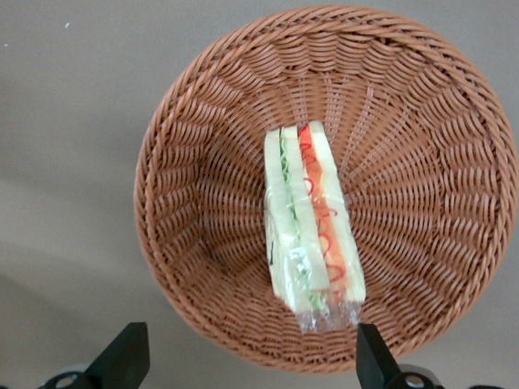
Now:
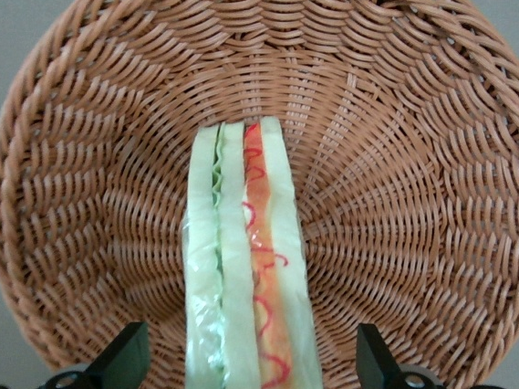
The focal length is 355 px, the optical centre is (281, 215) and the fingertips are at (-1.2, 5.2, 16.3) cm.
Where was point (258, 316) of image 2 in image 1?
[322, 244]
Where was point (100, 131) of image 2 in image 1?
[198, 137]
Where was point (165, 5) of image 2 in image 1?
[249, 55]
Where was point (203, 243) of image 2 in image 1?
[283, 204]
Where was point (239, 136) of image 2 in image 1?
[295, 135]
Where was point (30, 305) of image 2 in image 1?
[160, 256]
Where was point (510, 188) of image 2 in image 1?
[484, 160]
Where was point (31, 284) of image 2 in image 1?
[160, 243]
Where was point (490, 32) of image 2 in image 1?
[461, 58]
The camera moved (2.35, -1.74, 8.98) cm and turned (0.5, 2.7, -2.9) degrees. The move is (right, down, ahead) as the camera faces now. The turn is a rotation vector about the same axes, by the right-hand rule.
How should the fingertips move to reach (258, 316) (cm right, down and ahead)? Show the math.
Same point in image 1: (322, 244)
Lens distortion: small
Without the rotation = (322, 244) rotated by (-0.5, -2.7, 2.9) degrees = (304, 249)
Disparity in y = 249 − 316 = -67 px
Pixels from centre = 249 − 215 = 34 px
Depth = (focal length × move down − pixels from centre × move ahead) / disparity = (355 × (-1.74) − 34 × 8.98) / (-67) = (-617.7 − 305.32) / (-67) = -923.02 / (-67) = 13.8 cm
Right of the camera = (x − centre x) × depth / focal length = (258 − 281) × 13.8 / 355 = -0.9 cm
Down from the camera = (y − centre y) × depth / focal length = (316 − 215) × 13.8 / 355 = 3.9 cm
Offset = (right, down, depth) − fingertips = (-0.9, 3.9, 13.8) − (-1.2, 5.2, 16.3) = (0.3, -1.3, -2.5) cm
Would the fingertips close on that exact spot? maybe
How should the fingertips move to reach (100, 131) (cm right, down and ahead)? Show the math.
Same point in image 1: (198, 137)
Lens distortion: small
Without the rotation = (198, 137) rotated by (-0.5, -2.7, 2.9) degrees = (184, 135)
Disparity in x = 184 − 100 = 84 px
Pixels from centre = 184 − 281 = -97 px
Depth = (focal length × move right − pixels from centre × move ahead) / disparity = (355 × 2.35 − (-97) × 8.98) / 84 = (834.25 − (-871.06)) / 84 = 1705.31 / 84 = 20.3 cm
Right of the camera ≈ -10.5 cm
Down from the camera ≈ -4.9 cm
Offset = (right, down, depth) − fingertips = (-10.5, -4.9, 20.3) − (-1.2, 5.2, 16.3) = (-9.3, -10.1, 4.0) cm
Would the fingertips close on that exact spot? no
